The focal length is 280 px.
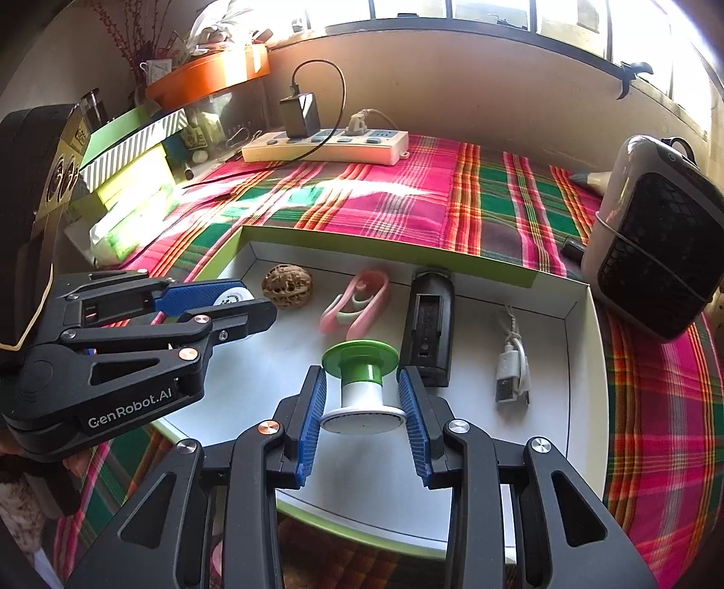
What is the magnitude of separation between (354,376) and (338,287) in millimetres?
88

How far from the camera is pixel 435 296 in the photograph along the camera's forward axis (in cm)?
14.5

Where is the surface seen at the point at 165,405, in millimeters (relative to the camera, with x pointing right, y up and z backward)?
(-64, -33, -71)

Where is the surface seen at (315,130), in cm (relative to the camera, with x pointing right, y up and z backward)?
(-6.7, 25.7, -35.4)

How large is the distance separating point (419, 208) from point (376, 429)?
0.648ft

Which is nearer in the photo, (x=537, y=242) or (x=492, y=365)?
(x=492, y=365)

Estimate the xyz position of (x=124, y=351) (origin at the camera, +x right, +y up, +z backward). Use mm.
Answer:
(-88, -18, -75)

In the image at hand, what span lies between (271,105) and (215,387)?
0.596 meters

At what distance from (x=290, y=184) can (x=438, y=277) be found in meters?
0.232

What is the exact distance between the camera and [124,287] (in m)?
0.109

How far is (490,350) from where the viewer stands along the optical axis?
5.74 inches

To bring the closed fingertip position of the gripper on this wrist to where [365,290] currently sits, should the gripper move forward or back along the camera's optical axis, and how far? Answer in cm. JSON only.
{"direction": "forward", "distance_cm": 3.4}

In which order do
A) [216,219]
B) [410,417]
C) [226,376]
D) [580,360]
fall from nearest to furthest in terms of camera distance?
[410,417]
[580,360]
[226,376]
[216,219]

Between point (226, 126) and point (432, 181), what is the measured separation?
0.431 meters

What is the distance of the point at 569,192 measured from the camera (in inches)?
10.38

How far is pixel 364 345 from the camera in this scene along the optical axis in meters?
0.108

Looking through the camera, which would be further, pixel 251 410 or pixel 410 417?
pixel 251 410

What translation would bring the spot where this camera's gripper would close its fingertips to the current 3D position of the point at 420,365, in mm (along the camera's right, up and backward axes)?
(27, 8, 3)

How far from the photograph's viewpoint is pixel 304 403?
90mm

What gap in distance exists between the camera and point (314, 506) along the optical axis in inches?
4.14

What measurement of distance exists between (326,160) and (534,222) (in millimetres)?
267

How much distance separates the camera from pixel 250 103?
1.434 ft

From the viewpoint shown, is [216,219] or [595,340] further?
[216,219]

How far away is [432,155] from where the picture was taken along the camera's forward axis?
12.93 inches

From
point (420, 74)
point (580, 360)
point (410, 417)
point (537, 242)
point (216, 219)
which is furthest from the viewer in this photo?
point (420, 74)

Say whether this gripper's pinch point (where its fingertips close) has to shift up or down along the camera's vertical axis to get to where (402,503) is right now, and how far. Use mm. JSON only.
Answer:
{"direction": "down", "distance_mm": 55}

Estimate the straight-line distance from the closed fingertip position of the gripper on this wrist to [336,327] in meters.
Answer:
0.039
